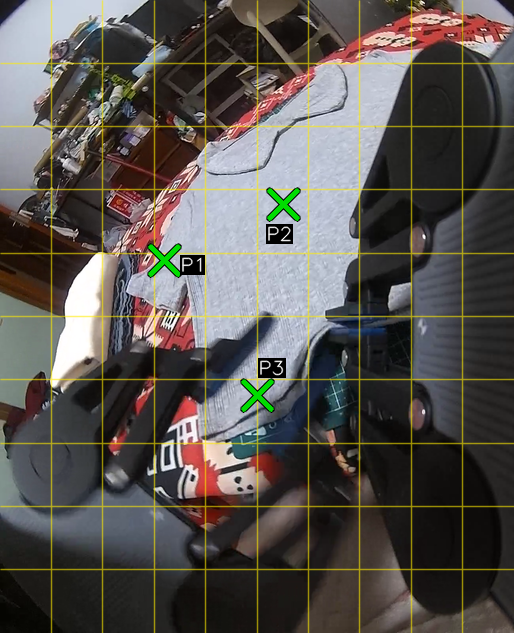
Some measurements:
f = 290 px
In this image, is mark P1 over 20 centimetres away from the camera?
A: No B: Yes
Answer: B
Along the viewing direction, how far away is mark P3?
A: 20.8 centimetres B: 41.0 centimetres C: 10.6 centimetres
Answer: A
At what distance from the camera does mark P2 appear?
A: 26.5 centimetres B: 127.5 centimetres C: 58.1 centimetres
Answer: A
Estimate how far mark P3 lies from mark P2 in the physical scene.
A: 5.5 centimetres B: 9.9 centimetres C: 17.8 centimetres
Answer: C
